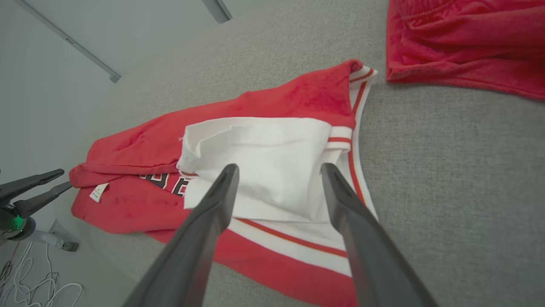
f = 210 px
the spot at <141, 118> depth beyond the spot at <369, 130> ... 18.7 centimetres
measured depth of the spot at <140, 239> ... 24.4 centimetres
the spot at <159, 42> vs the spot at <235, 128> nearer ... the spot at <235, 128>
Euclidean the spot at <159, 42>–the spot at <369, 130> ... 107.9 centimetres
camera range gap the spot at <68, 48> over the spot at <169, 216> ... 89.0 centimetres
